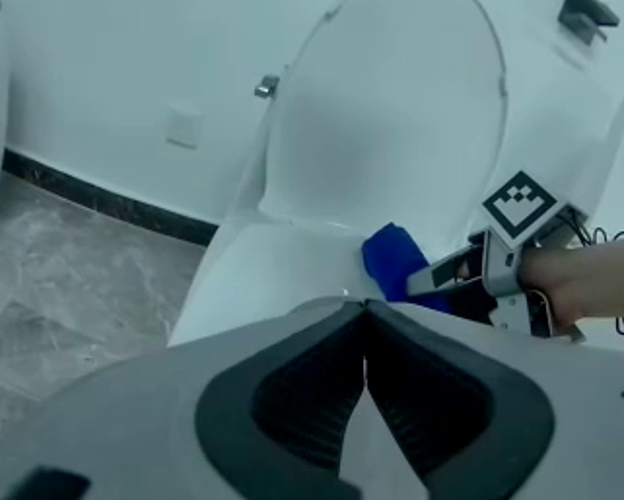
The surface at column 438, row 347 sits 3 inches from the camera.
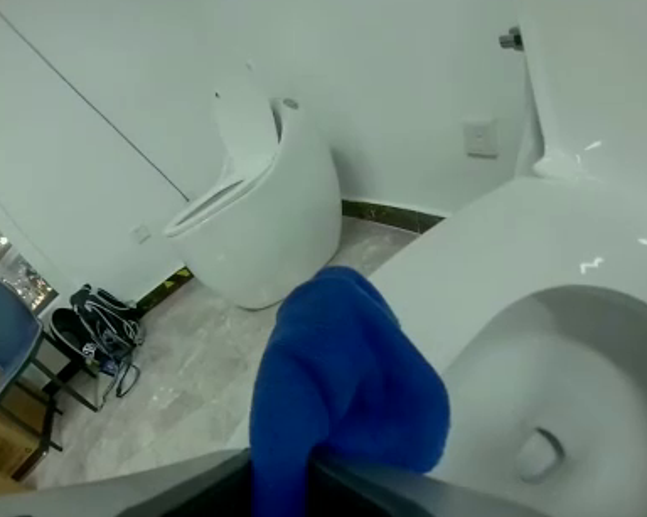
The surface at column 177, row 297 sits 51 inches from the camera.
